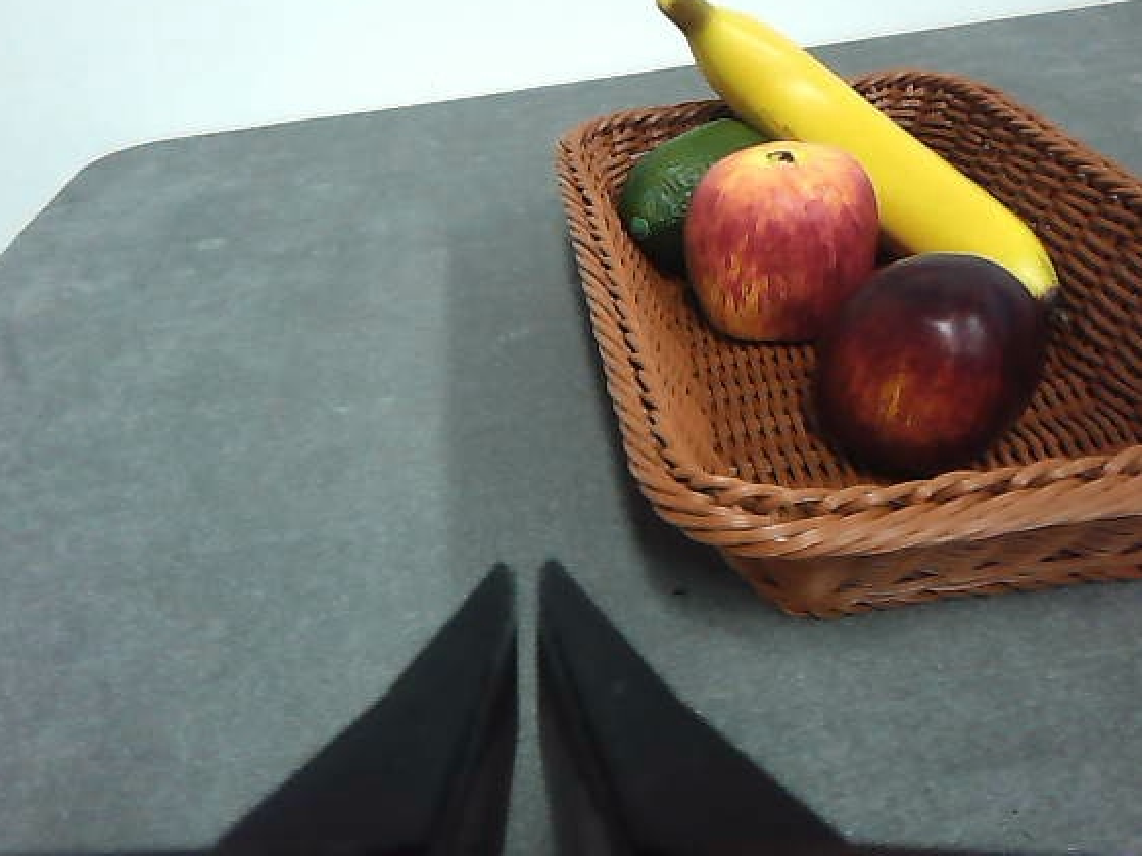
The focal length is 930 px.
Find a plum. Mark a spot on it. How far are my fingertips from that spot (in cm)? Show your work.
Where the fingertips would meet: pixel (535, 589), depth ≈ 12.3 cm
Plum: pixel (932, 362), depth ≈ 25.3 cm
Ahead = object depth - fingertip depth = 25.3 - 12.3 = 13.0 cm
Right of the fingertips ≈ 10.9 cm
Down from the fingertips ≈ -3.1 cm
Straight-line distance = sqrt(ahead^2 + right^2 + down^2) = sqrt(13.0^2 + 10.9^2 + (-3.1)^2) = 17.2 cm
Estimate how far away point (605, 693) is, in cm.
8.7
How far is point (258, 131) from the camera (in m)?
0.700
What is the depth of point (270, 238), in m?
0.526
